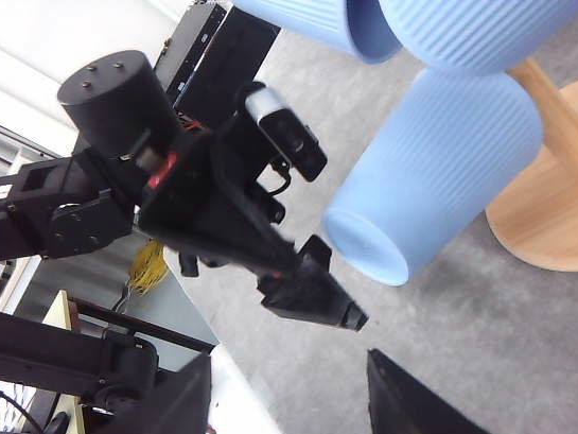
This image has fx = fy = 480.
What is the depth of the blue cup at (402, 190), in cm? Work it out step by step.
Real span ~ 12.7 cm
Edges: (341, 251), (513, 80)
Span in the image = sqrt((513 - 341)**2 + (251 - 80)**2) = 243 px
Depth = focal length * real span / span in the image = 480 * 12.7 / 243 = 25.1 cm
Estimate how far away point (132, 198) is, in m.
0.29
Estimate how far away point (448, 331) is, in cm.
37.1
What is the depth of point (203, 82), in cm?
165.4
